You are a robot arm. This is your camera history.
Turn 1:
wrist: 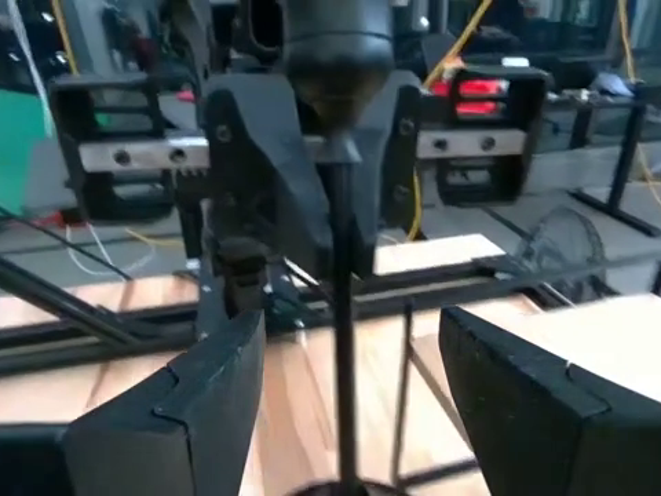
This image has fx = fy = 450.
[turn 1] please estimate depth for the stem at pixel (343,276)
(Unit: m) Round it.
0.1
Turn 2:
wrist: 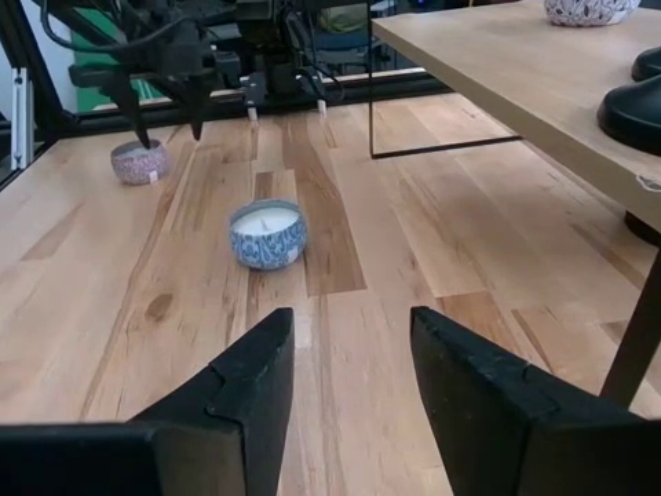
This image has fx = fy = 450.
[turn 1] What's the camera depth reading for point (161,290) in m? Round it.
0.6
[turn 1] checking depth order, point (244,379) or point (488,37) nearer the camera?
point (244,379)
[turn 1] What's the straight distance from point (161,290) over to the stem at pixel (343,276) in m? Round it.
0.6
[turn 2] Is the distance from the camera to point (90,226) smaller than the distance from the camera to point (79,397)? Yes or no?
No
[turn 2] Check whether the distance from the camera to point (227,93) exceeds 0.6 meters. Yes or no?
Yes
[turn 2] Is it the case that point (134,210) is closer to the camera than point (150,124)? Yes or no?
Yes
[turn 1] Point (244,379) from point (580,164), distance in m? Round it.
3.8
